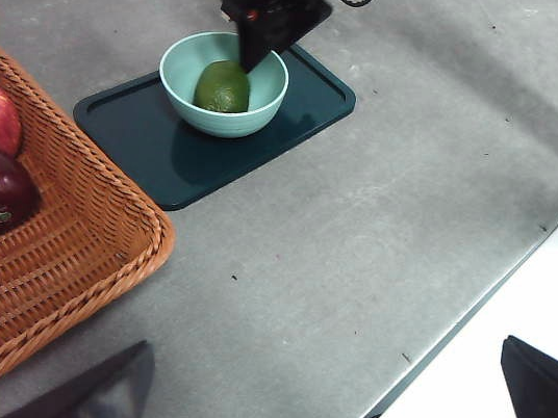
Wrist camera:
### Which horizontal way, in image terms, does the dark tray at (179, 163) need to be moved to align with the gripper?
right

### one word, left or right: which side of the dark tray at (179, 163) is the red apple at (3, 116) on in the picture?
left

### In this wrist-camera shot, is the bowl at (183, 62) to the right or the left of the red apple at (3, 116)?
right

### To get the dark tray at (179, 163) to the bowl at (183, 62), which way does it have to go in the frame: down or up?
up

